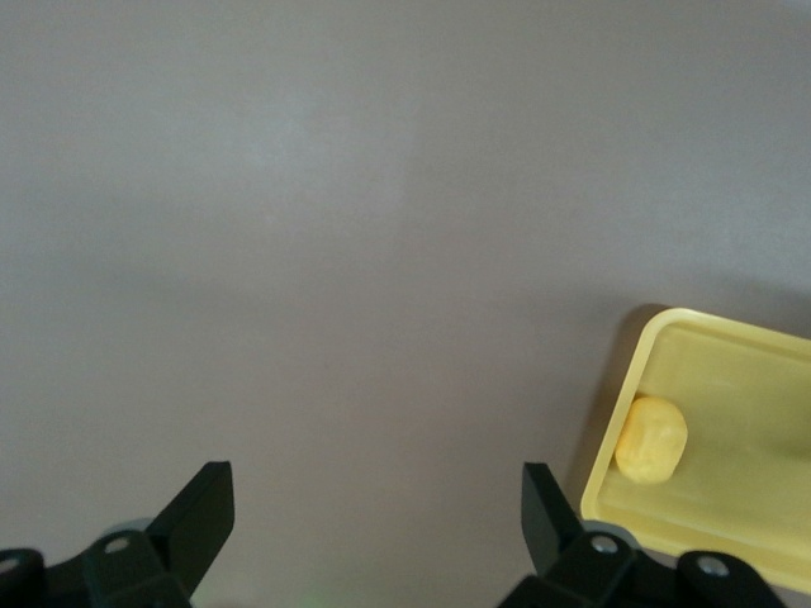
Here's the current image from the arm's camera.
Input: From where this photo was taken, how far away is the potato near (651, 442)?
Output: The depth is 49.3 centimeters.
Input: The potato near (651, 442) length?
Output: My estimate is 9.0 centimeters.
